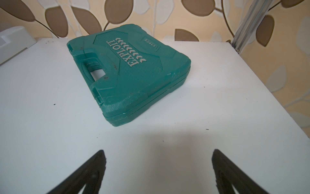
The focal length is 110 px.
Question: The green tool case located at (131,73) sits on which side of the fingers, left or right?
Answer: left

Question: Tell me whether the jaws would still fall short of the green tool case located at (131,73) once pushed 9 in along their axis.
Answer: no

